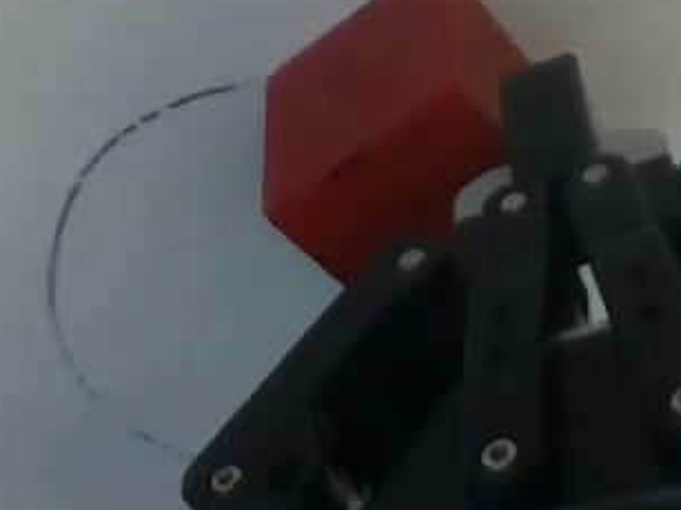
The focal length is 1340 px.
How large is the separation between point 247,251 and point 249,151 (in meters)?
0.031

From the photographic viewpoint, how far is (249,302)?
1.134 ft

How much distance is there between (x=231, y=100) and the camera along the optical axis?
30.3 centimetres

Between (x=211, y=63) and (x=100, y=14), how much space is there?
25 mm

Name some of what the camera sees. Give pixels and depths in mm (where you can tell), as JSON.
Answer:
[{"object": "hand-drawn circle", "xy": [94, 289], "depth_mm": 341}, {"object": "red cube", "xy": [393, 109]}]

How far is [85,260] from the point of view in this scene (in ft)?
1.096

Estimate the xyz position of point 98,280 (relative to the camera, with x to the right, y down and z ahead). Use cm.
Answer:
(-6.0, 0.6, 33.9)

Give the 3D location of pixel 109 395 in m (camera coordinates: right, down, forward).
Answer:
(-0.063, 0.038, 0.368)

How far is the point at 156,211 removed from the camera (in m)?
0.324

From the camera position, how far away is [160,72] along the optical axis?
0.976 ft

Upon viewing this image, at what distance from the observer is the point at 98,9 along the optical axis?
28.7cm

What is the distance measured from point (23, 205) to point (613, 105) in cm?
13.9

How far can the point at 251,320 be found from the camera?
35.0cm

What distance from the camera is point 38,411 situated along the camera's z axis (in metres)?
0.372
